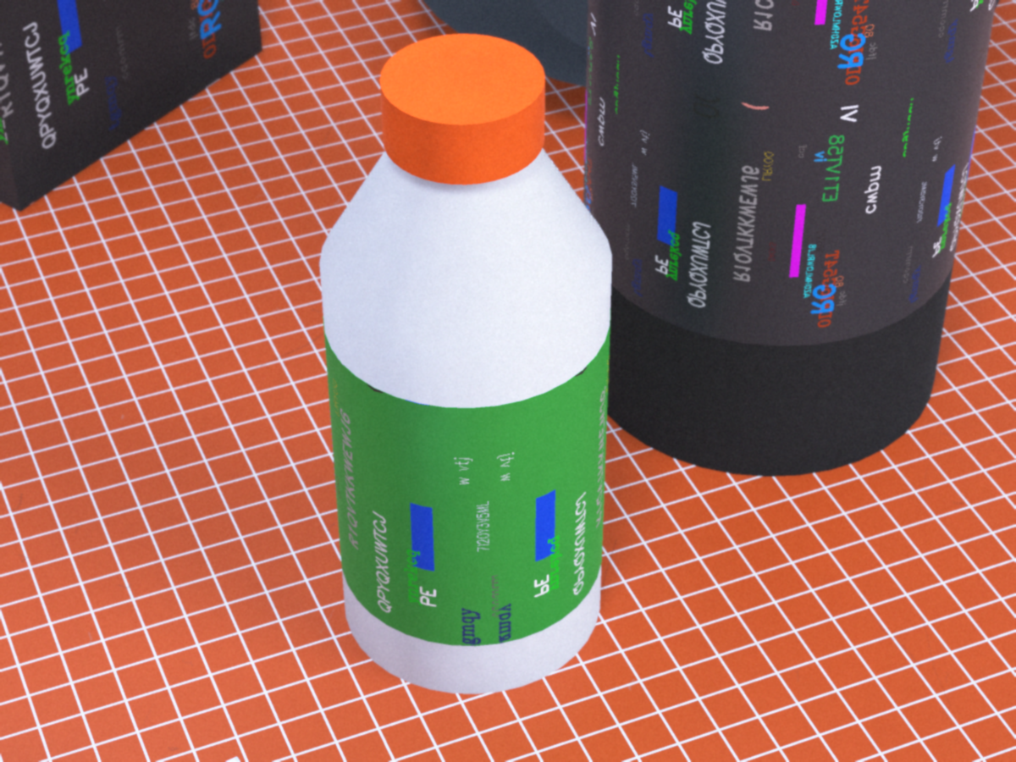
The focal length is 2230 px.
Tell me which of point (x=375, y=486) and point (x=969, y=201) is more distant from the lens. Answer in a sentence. Between point (x=969, y=201) and point (x=375, y=486), the one that lies farther from the camera is point (x=969, y=201).
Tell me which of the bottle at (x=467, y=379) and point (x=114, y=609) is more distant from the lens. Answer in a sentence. Between point (x=114, y=609) and the bottle at (x=467, y=379), the one that lies farther from the camera is point (x=114, y=609).
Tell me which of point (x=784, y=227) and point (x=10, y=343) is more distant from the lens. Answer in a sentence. Between point (x=10, y=343) and point (x=784, y=227), the one that lies farther from the camera is point (x=10, y=343).
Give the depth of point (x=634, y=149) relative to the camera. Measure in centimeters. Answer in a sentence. From the lens, point (x=634, y=149) is about 48 centimetres away.
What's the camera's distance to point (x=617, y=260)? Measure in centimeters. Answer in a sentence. The depth of point (x=617, y=260) is 51 centimetres.
